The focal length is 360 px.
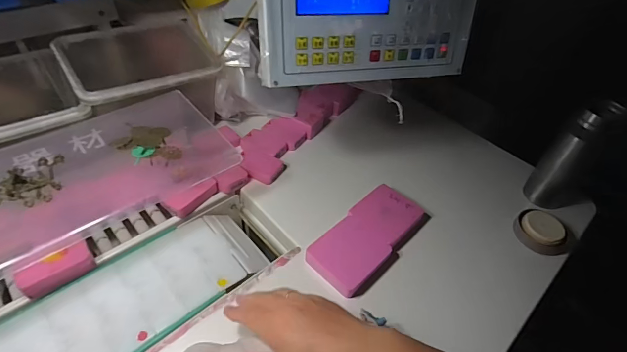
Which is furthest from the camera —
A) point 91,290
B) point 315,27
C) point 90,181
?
point 90,181

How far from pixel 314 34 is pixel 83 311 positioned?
389 millimetres

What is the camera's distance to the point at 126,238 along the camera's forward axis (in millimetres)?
486

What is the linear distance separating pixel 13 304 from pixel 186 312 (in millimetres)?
190

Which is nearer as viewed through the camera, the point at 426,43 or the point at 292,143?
the point at 426,43

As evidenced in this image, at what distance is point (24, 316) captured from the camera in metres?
0.40

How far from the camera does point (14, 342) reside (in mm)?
378

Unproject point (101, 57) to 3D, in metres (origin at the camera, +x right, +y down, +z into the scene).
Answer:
(-0.363, -0.205, 0.624)

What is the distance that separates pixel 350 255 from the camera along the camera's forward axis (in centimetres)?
46.3

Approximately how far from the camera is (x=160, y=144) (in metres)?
0.45

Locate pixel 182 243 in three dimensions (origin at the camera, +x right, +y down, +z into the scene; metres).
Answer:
(-0.167, 0.086, 0.466)

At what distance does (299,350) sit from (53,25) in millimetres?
594

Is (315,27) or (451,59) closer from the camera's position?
(315,27)

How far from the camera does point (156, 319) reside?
1.310 ft

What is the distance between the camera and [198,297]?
420 mm

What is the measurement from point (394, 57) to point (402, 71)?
0.03 metres

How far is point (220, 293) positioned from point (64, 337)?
157 millimetres

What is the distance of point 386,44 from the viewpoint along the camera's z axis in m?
0.41

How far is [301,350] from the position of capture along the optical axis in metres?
0.29

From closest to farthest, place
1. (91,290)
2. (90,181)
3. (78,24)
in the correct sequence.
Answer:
(91,290) < (90,181) < (78,24)

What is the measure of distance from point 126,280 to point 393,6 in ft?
1.43

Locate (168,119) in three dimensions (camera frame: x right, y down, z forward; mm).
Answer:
(-220, -86, 554)

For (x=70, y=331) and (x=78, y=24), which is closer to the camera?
(x=70, y=331)
